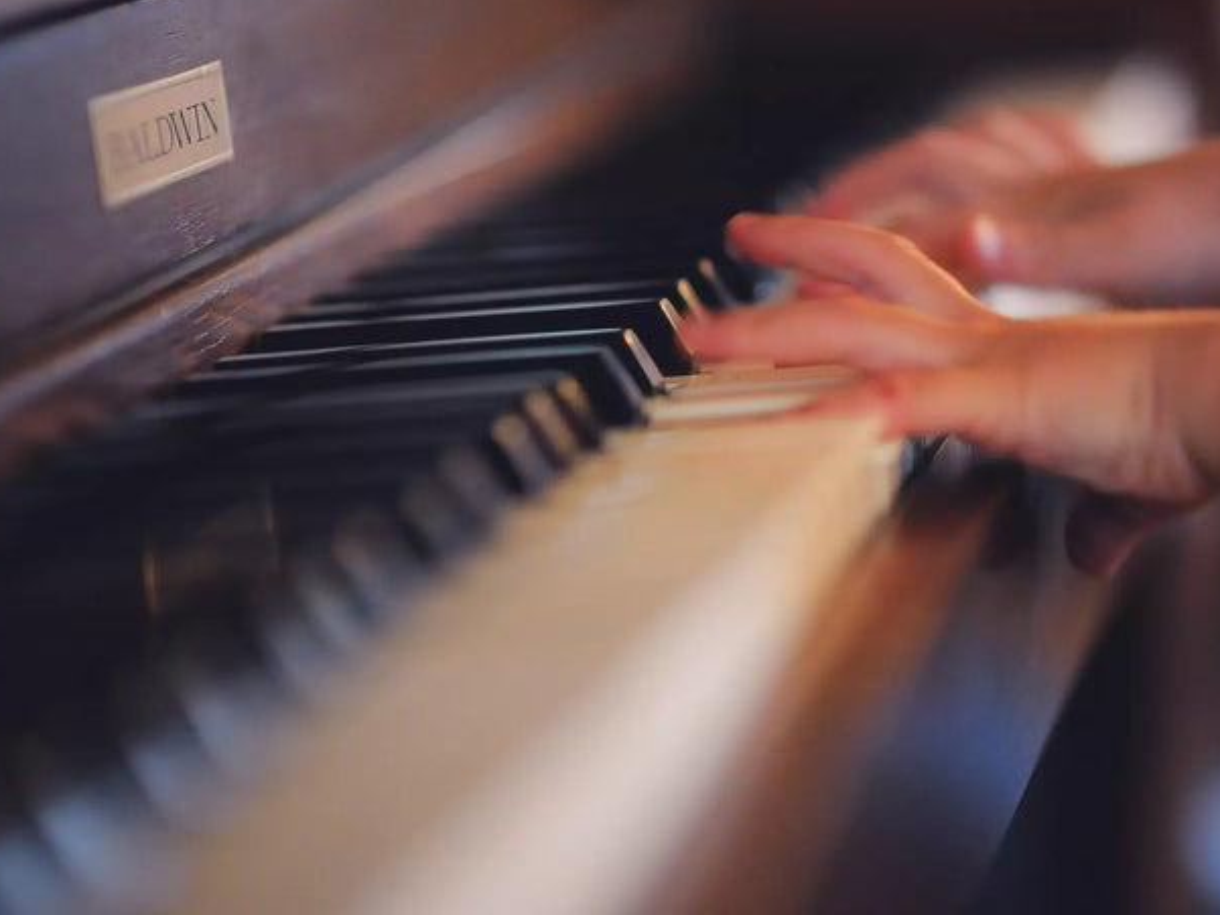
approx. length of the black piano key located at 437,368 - 3 in.
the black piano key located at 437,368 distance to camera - 22 in.
